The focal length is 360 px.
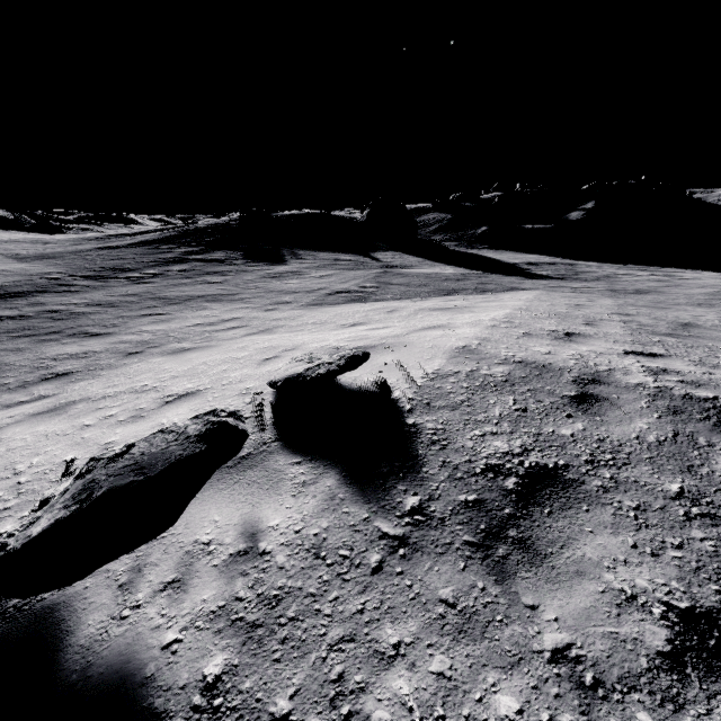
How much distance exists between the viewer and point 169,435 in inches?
80.7

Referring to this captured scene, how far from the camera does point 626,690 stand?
1478 mm

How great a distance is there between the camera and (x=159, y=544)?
7.43 ft

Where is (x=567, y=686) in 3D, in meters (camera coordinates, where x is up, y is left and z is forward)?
(-1.35, -0.86, 1.49)

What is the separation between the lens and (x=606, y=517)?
87.3 inches

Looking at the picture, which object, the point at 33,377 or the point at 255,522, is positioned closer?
the point at 255,522

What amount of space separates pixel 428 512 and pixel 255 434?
178cm

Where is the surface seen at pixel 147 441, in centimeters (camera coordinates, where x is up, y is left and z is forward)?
(-46, 121, 204)

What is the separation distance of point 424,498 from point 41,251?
30.4 metres

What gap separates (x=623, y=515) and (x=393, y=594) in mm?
1526

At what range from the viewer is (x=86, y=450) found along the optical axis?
145 inches

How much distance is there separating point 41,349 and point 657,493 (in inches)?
454

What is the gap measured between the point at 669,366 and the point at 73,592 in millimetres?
5916

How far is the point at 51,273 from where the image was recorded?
17.1m

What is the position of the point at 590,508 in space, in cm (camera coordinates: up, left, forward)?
(-94, -146, 228)

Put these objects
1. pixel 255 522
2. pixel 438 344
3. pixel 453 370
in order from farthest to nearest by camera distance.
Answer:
1. pixel 438 344
2. pixel 453 370
3. pixel 255 522

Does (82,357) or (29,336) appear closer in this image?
(82,357)

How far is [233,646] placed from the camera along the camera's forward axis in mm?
1648

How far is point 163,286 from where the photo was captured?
49.3ft

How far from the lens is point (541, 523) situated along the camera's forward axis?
7.19ft

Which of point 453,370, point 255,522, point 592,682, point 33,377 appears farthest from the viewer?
point 33,377

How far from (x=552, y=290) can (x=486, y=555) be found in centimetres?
1277

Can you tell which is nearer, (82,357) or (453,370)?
(453,370)
